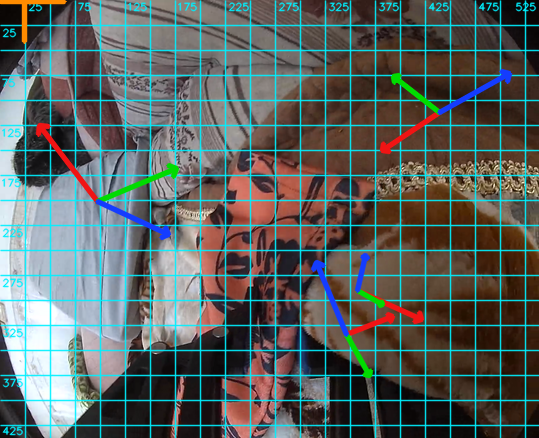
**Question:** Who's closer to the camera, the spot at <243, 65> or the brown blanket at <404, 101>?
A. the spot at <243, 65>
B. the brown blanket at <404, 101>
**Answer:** B

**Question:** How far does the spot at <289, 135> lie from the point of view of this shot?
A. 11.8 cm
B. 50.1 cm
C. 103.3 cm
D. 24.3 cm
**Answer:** A

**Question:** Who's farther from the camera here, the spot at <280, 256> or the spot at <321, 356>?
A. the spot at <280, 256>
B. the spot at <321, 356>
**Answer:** A

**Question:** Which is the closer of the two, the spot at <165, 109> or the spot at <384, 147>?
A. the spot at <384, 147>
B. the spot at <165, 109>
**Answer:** A

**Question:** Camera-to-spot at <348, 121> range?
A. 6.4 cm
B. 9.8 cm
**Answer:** B

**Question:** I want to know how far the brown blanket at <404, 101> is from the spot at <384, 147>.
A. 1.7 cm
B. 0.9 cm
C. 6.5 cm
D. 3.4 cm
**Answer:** D

